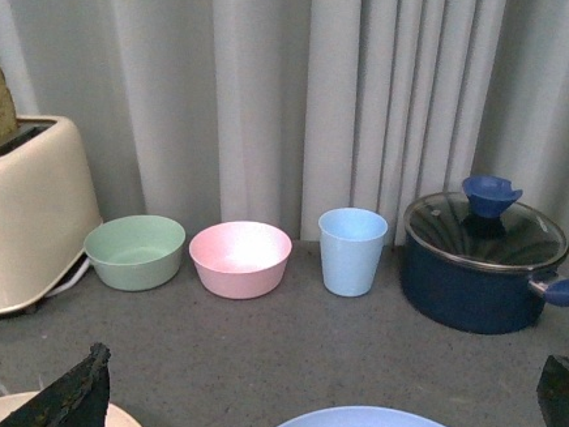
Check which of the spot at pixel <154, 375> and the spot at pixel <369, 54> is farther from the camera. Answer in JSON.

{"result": "spot at pixel <369, 54>"}

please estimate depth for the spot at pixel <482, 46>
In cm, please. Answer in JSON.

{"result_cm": 55.9}

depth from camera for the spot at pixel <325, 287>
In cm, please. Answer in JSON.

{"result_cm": 59.3}

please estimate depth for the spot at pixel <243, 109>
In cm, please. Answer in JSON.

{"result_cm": 60.8}

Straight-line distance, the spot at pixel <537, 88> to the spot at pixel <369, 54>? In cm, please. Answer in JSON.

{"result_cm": 19.2}

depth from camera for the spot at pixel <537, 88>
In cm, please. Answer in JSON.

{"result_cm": 58.9}

